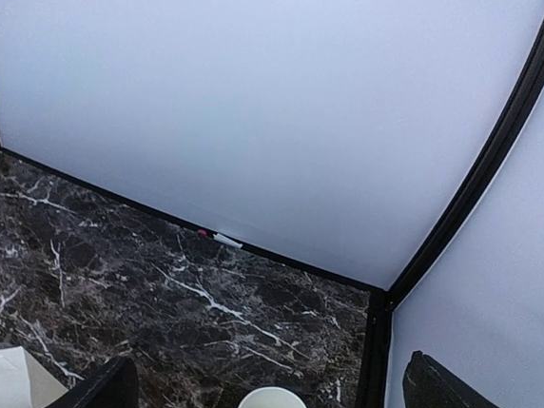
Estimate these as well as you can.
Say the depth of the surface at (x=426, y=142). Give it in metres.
Approximately 0.466 metres.
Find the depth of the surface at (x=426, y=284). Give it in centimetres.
Approximately 55.1 centimetres.
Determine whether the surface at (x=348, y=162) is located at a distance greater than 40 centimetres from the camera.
Yes.
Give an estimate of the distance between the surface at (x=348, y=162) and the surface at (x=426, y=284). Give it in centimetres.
Approximately 27.5 centimetres.
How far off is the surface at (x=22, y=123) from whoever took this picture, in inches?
Approximately 27.0 inches.
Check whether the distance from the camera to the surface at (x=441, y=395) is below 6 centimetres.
No.
